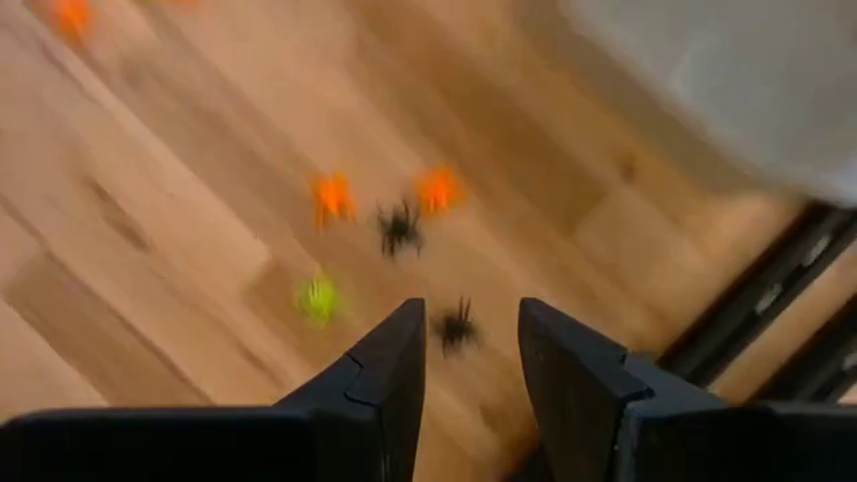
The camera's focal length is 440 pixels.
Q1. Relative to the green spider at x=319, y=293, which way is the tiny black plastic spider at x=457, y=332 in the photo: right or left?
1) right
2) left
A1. 1

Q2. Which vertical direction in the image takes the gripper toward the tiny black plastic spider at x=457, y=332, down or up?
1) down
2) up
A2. 1

